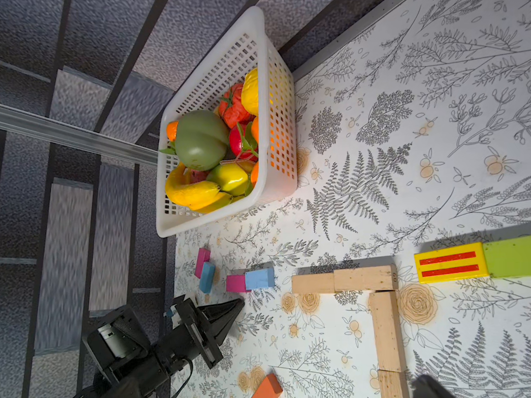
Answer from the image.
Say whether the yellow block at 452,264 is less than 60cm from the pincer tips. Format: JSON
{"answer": true}
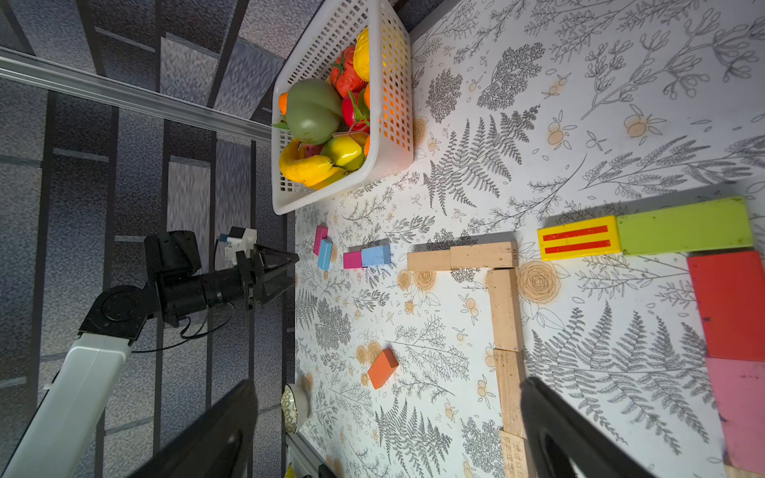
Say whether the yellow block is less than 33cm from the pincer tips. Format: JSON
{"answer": true}
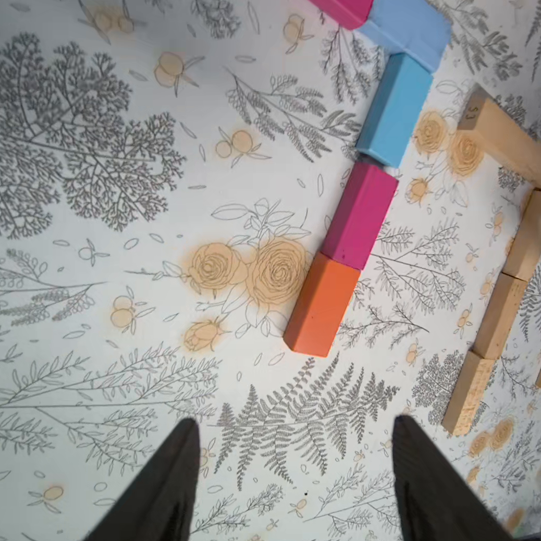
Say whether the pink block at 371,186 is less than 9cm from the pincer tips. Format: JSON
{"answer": false}
